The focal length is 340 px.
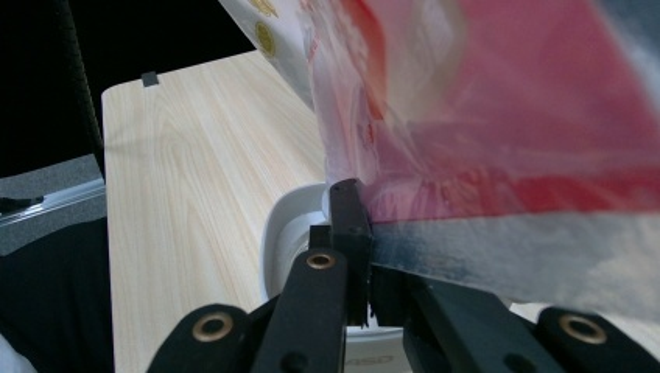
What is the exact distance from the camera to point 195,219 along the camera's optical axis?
0.287 meters

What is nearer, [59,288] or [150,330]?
[150,330]

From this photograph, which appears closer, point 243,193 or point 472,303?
point 472,303

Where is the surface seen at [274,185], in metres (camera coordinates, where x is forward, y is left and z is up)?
(0.313, 0.051, 0.001)

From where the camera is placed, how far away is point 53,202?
1.199 meters

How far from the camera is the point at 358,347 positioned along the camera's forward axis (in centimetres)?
9.2

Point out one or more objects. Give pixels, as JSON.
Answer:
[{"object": "red bag", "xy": [505, 117]}]

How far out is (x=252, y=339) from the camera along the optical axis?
60 millimetres

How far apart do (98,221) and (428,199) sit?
44.9 cm

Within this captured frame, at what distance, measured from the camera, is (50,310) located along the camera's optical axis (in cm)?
31.4

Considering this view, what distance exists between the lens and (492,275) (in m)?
0.062

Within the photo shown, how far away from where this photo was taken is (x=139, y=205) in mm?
305

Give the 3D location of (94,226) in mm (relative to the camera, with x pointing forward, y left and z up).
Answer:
(394, 276, -47)

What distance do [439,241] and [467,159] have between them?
0.018m

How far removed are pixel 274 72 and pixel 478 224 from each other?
0.474 m

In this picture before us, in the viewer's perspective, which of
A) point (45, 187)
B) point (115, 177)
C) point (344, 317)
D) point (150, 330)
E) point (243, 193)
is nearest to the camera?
point (344, 317)

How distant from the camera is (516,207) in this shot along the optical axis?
0.057 m
